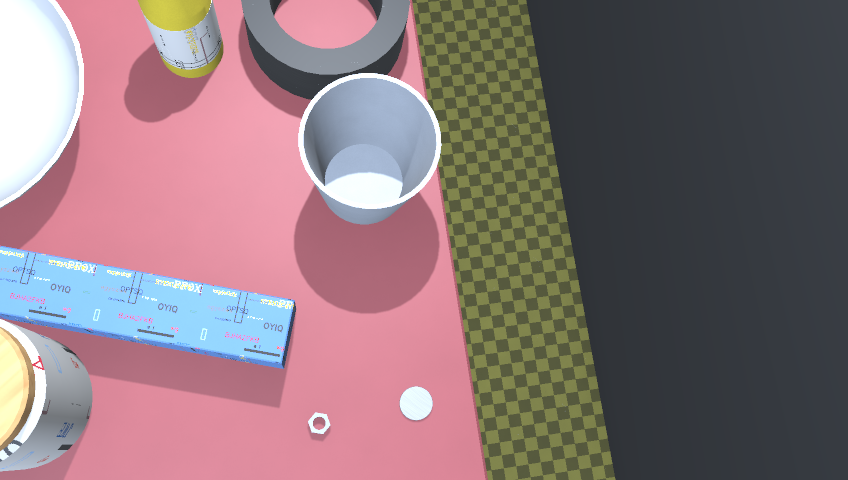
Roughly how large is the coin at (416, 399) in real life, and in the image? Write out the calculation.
Physical size ≈ 2.2 cm
Endpoints: (416, 386), (416, 419)
Apparent size = 419 - 386 = 33 px
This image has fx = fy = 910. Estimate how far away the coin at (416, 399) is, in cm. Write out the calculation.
Depth = focal length * physical size / apparent size = 910 * 2.2 / 33 = 60.7 cm
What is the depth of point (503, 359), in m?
1.349
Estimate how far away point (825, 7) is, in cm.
69.0
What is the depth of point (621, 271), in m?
1.197
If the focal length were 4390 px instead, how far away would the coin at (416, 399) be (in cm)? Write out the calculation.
Depth = focal length * physical size / apparent size = 4390 * 2.2 / 33 = 292.7 cm
